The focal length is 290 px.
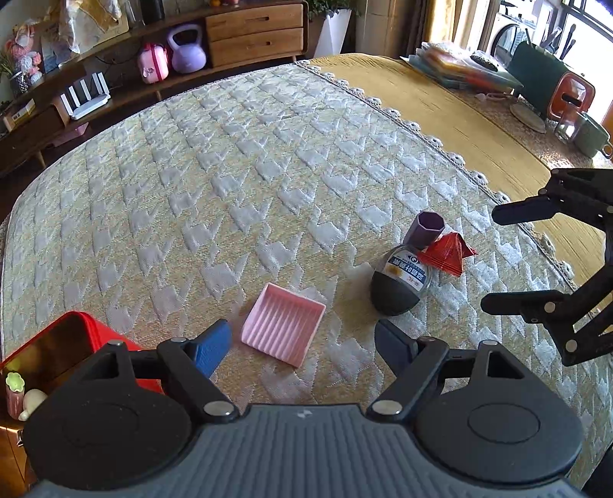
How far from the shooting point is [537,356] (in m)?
0.160

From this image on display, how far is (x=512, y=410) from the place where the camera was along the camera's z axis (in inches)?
1.81

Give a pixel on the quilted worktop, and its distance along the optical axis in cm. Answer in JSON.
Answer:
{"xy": [230, 184], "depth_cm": 25.1}

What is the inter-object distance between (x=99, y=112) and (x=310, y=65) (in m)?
1.315

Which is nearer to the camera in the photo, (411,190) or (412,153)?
(411,190)

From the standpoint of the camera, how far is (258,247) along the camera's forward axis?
215mm

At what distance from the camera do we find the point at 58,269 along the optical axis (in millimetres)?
202

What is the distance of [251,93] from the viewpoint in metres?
0.352

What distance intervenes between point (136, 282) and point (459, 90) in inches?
22.25

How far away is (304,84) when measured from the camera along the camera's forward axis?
36.6 cm

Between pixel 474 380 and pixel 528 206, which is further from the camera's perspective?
pixel 528 206

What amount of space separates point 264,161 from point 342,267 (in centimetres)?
13.6

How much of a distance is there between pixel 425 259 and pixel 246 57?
1.473 metres

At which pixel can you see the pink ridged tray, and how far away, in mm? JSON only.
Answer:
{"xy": [282, 330], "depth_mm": 178}

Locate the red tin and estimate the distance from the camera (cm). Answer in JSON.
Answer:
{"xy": [73, 345], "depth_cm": 13.1}

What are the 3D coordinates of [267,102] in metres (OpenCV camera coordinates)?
(-0.047, -0.199, 0.335)

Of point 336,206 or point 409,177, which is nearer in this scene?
point 336,206

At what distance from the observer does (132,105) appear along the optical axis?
1.225m

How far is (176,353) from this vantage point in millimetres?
86

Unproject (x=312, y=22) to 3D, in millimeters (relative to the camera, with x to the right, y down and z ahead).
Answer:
(48, -1243, 1155)
